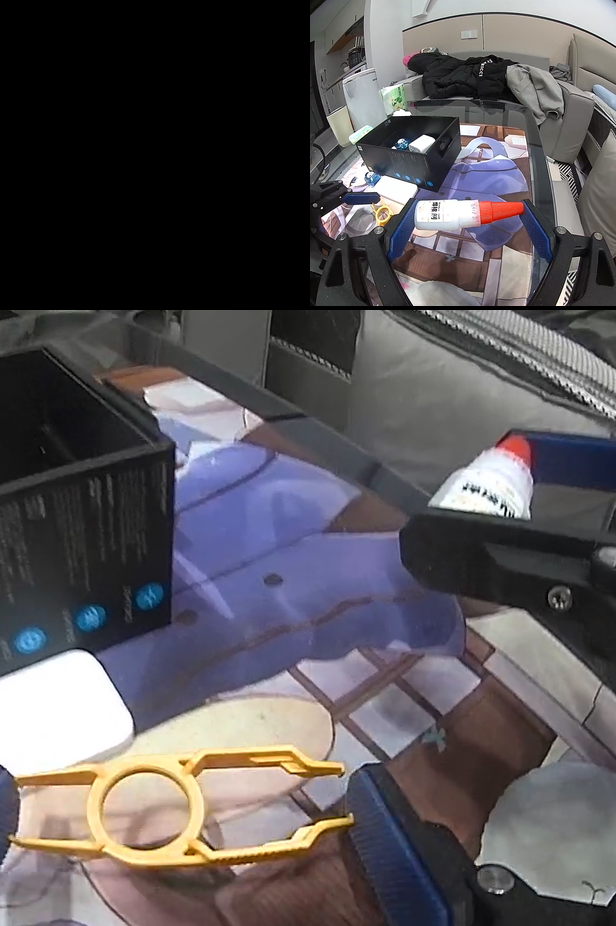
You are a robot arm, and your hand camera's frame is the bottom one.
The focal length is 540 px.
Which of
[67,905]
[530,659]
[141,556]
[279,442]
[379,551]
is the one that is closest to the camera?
[67,905]

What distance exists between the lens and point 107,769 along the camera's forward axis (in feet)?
0.375

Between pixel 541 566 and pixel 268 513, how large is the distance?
171mm

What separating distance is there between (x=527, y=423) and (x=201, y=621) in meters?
0.542

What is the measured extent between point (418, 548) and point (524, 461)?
0.073 meters

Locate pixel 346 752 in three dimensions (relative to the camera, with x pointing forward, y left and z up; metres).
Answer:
(0.170, -0.013, -0.043)

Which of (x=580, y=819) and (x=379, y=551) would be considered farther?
(x=379, y=551)

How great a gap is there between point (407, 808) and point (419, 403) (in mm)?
683

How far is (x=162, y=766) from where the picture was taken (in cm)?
11.7

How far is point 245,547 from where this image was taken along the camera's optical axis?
0.763 feet

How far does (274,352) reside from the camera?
105.4 centimetres

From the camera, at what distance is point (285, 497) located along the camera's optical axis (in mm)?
267

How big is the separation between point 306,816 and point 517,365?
0.781m

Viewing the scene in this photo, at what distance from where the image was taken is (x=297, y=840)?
4.72 inches

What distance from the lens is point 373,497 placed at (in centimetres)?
28.5

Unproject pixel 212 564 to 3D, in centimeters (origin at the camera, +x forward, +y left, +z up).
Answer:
(22.0, 4.0, 2.3)

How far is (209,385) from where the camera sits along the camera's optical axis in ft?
1.204

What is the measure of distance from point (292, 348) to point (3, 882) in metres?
1.122

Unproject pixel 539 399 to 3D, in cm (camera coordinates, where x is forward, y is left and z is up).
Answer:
(58.0, -29.9, 26.2)

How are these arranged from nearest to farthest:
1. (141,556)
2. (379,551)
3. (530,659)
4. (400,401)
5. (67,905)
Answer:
(67,905) < (141,556) < (530,659) < (379,551) < (400,401)

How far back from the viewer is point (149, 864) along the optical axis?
0.101 metres

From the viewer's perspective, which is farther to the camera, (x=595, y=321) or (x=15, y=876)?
(x=595, y=321)

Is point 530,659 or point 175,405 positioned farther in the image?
point 175,405
